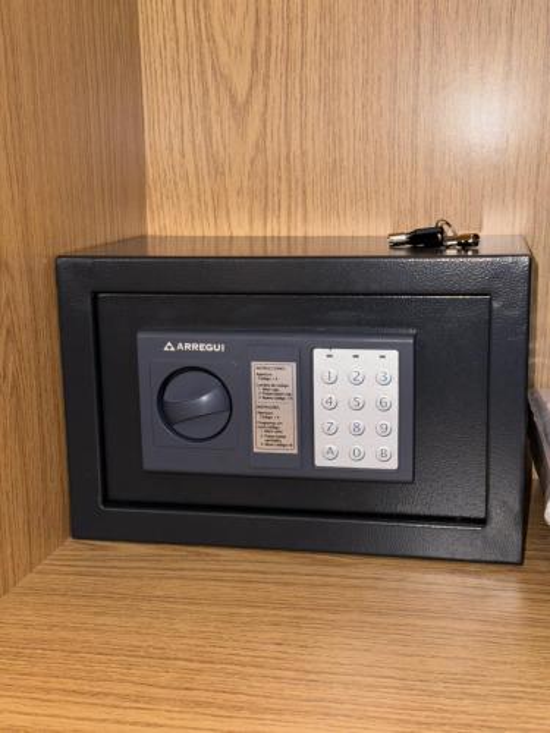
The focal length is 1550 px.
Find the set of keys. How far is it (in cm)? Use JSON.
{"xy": [434, 238], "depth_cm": 106.5}
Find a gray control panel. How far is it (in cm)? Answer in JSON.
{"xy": [276, 405], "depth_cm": 103.5}
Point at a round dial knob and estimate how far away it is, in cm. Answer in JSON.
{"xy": [195, 403], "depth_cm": 104.6}
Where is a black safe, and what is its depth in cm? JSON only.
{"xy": [299, 396], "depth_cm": 103.2}
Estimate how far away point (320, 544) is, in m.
1.047
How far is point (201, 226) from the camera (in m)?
1.232
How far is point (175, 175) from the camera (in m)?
1.230
